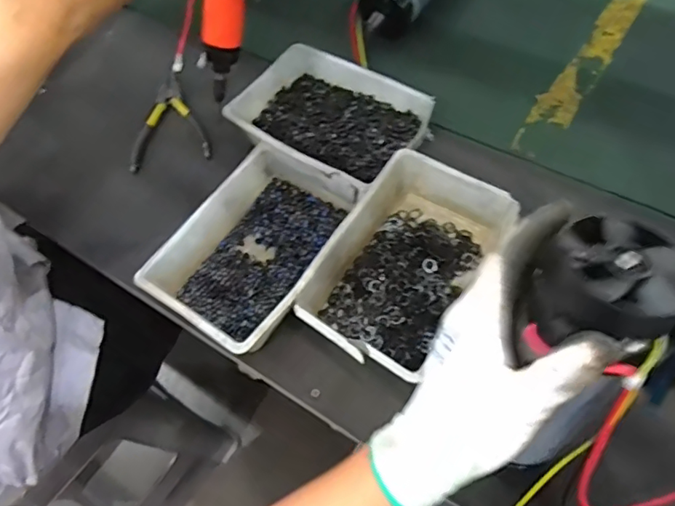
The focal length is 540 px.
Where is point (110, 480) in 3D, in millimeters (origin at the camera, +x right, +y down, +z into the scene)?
(-525, 525, 1229)

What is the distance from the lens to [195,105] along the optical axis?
27.11 inches

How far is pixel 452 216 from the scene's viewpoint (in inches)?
21.80

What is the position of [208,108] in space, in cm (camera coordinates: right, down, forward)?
(-16.3, -18.2, 68.4)

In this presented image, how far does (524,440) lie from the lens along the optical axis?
29.0cm

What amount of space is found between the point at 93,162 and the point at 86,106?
0.099 m

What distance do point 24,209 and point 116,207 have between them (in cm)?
10.0

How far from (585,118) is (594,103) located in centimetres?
2.1

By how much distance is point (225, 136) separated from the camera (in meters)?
0.667

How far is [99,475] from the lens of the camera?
4.040 feet

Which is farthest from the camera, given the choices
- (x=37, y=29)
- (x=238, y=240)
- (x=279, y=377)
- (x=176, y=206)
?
(x=176, y=206)

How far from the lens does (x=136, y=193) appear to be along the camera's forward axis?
0.646m

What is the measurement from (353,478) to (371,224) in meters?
0.273

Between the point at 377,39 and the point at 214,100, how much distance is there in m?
0.225

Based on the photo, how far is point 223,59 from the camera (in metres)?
0.632

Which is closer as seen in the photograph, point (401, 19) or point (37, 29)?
point (37, 29)

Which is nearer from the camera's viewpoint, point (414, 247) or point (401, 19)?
point (414, 247)

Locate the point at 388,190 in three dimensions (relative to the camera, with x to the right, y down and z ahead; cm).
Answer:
(5.1, -6.3, 54.2)

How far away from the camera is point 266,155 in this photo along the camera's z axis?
594 mm

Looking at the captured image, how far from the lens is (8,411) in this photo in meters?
0.589

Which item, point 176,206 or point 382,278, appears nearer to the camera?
point 382,278

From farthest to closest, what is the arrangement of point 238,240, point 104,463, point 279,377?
point 104,463, point 238,240, point 279,377

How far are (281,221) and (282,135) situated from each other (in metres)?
0.120
